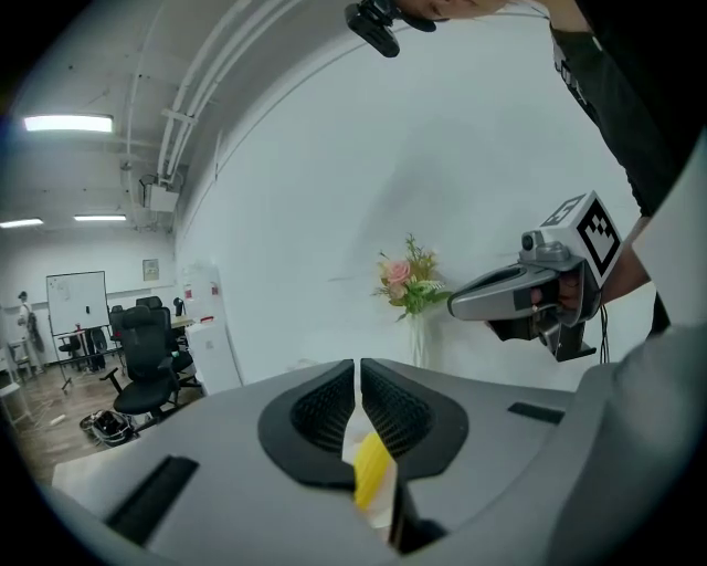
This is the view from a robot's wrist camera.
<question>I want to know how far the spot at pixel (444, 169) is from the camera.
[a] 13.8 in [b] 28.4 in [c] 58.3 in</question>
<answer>[a]</answer>
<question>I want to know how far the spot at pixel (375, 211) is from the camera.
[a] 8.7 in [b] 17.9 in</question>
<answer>[b]</answer>
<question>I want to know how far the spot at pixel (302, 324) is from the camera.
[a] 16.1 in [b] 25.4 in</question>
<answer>[b]</answer>
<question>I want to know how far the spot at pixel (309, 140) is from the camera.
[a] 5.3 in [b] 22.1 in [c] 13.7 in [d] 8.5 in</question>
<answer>[b]</answer>
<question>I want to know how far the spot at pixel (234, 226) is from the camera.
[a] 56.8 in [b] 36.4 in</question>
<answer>[b]</answer>
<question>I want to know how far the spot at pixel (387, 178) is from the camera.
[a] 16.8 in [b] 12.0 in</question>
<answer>[a]</answer>
